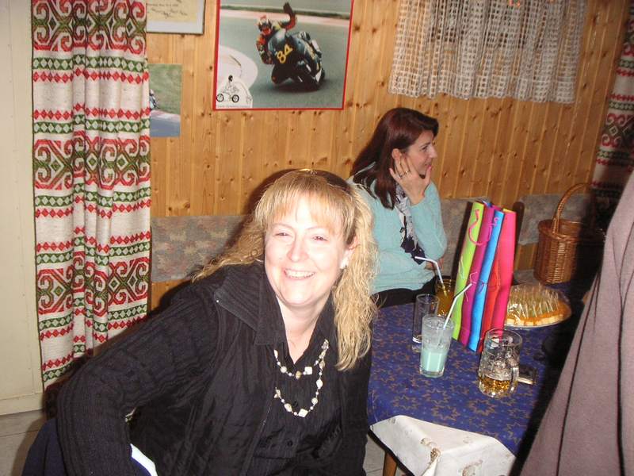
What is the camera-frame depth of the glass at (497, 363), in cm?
161.3
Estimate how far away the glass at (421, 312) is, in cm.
184.0
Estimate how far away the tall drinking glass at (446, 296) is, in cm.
194.0
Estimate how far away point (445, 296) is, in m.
1.897
